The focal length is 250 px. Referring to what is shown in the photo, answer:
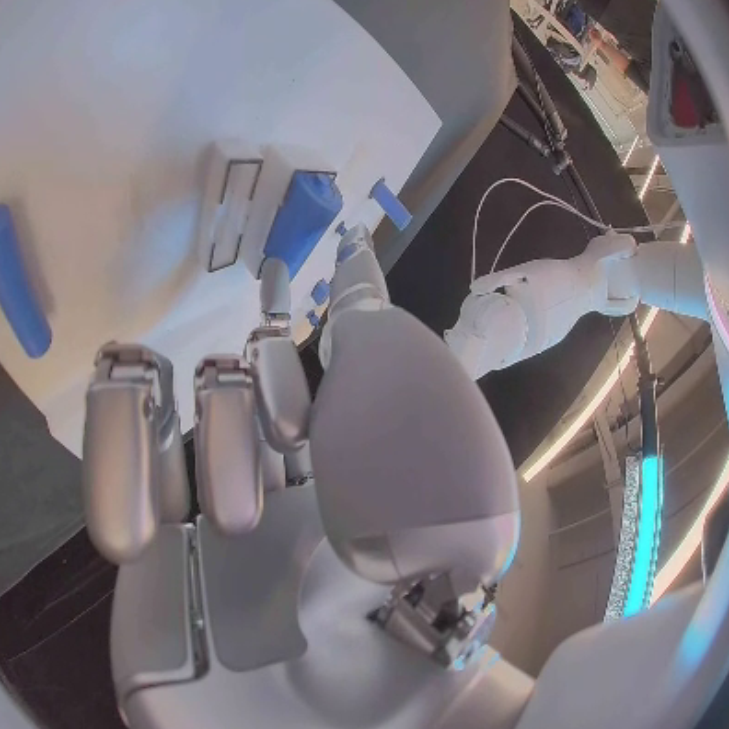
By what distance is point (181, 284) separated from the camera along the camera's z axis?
110 mm

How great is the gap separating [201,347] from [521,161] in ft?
2.523

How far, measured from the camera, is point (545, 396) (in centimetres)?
100.4

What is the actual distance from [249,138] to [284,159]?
19 millimetres

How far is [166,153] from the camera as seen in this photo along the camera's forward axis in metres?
0.057

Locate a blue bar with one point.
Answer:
(8,277)

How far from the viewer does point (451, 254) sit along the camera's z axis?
2.248 feet

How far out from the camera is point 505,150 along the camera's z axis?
509 millimetres

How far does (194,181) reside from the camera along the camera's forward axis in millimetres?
76

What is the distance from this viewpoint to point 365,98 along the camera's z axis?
0.120m

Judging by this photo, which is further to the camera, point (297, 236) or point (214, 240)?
point (297, 236)

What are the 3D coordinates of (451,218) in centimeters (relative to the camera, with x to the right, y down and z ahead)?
(25.7, -32.2, 63.9)

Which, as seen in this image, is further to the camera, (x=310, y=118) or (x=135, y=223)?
(x=310, y=118)

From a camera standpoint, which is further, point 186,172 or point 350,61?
point 350,61

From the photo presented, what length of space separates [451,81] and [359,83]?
15.6cm

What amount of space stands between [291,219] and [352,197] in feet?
0.348

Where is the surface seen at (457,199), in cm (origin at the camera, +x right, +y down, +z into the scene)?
(26.9, -35.4, 60.9)

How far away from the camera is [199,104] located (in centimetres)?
5.5
